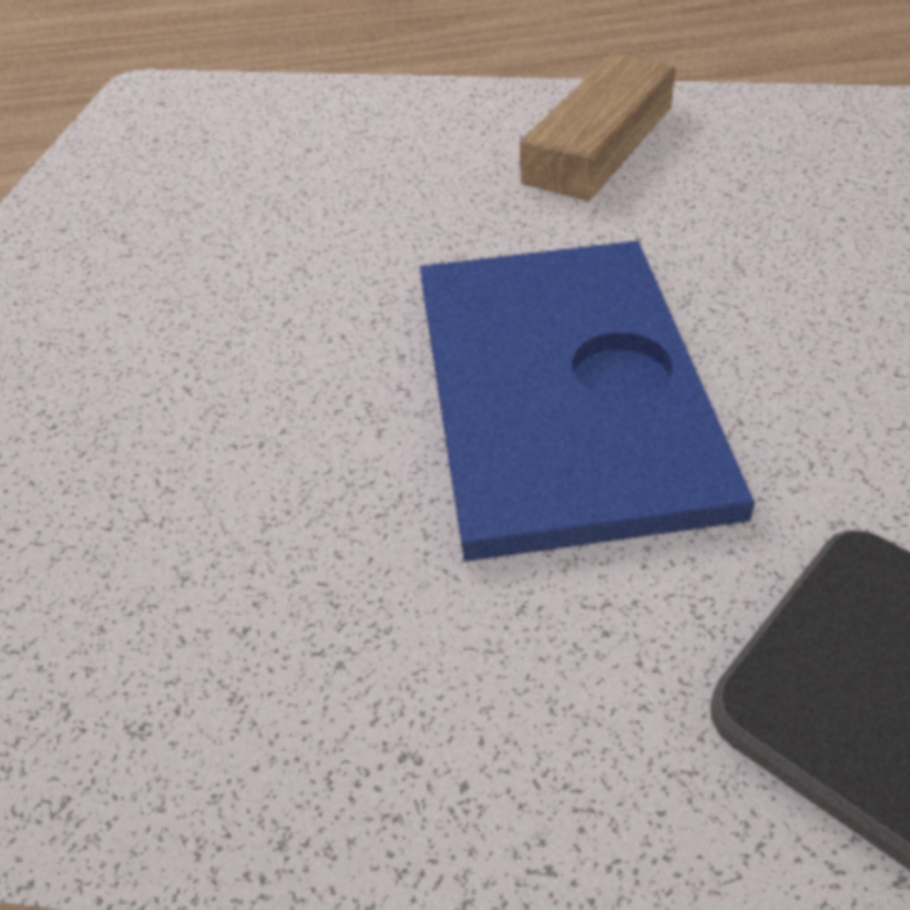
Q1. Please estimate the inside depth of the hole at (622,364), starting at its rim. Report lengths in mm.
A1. Approximately 7 millimetres

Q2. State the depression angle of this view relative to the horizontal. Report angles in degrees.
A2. Approximately 47 deg

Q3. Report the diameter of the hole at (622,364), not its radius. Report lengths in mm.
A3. Approximately 32 millimetres

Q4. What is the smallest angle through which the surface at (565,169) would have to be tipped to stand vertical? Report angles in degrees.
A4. Approximately 0 deg

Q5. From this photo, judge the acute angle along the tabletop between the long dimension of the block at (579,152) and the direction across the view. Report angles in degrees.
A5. Approximately 59 deg

